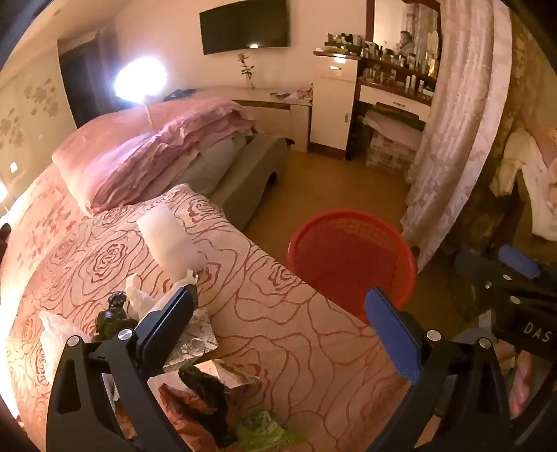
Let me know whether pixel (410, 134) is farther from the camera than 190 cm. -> no
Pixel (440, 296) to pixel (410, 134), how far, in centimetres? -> 105.9 cm
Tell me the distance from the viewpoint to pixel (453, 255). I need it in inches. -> Pixel (453, 255) sits about 35.2 in away.
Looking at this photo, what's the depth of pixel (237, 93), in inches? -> Approximately 63.5 in.
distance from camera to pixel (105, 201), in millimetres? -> I'd estimate 482 mm.
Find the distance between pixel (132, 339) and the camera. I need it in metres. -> About 0.059 m.
